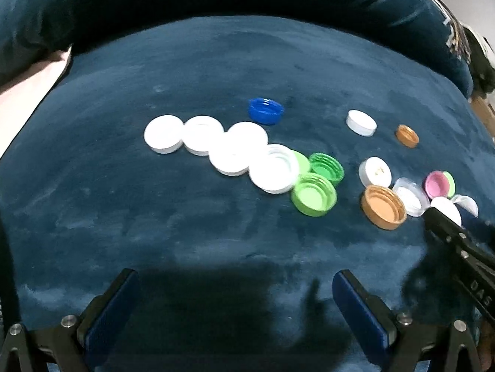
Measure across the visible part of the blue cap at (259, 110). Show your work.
True size ≈ 3.0 cm
Endpoints: (248, 108), (282, 115)
Apparent size = sqrt((282 - 248)^2 + (115 - 108)^2) = 35 px
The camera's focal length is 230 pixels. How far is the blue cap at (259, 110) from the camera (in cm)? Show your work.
Depth = focal length * true size / apparent size = 230 * 3.0 / 35 = 19.7 cm
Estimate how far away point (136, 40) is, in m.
0.285
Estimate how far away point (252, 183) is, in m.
0.163
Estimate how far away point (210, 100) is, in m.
0.215
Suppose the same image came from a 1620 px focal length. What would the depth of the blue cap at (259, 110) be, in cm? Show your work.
Depth = focal length * true size / apparent size = 1620 * 3.0 / 35 = 138.9 cm
